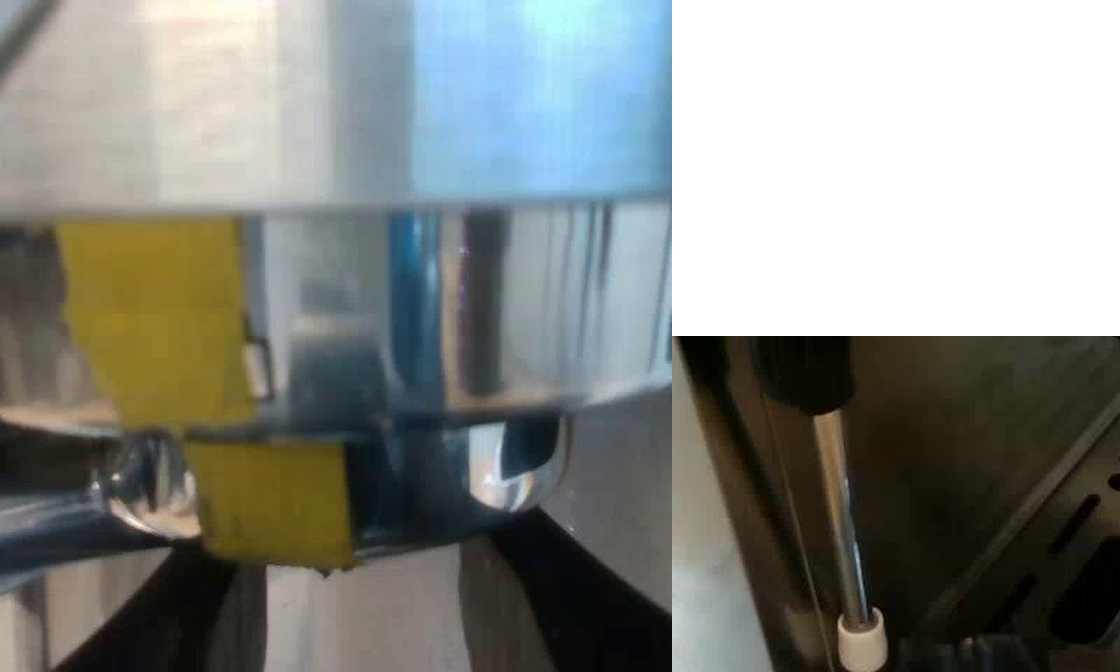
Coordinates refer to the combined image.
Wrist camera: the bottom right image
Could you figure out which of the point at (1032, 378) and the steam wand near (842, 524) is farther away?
the point at (1032, 378)
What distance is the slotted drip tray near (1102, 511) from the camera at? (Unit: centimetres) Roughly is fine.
roughly 32 cm
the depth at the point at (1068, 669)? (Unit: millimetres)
roughly 266 mm
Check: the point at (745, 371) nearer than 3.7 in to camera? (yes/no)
no
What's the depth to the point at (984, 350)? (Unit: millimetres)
roughly 260 mm
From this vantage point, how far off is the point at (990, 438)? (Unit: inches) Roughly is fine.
roughly 11 in
